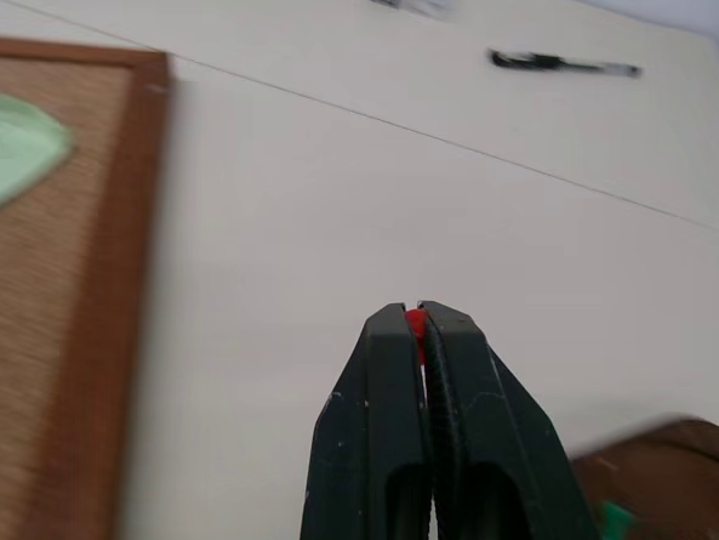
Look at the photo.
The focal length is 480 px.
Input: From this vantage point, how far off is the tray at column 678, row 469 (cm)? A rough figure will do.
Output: It's roughly 15 cm from the lens.
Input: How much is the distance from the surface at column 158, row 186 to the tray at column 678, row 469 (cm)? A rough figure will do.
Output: I get 22 cm.
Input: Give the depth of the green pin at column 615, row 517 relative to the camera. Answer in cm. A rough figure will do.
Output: It's roughly 14 cm from the lens.
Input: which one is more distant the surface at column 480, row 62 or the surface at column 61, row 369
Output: I'd go with the surface at column 480, row 62.
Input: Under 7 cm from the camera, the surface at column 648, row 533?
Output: no
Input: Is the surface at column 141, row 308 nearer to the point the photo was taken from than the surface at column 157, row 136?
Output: yes
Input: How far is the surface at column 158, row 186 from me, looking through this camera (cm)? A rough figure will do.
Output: The depth is 20 cm.
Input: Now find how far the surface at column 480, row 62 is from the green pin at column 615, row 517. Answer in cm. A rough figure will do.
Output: Close to 33 cm.
